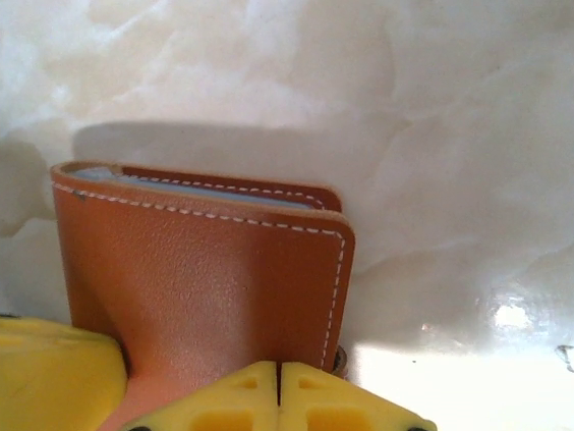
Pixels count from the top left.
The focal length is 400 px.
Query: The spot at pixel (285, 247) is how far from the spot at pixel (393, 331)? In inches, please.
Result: ~1.6 inches
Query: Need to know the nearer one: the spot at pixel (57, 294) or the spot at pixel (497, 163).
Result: The spot at pixel (497, 163)
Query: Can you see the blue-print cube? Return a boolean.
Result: False
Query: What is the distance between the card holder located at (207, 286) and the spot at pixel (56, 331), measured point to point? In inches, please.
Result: ~1.9 inches
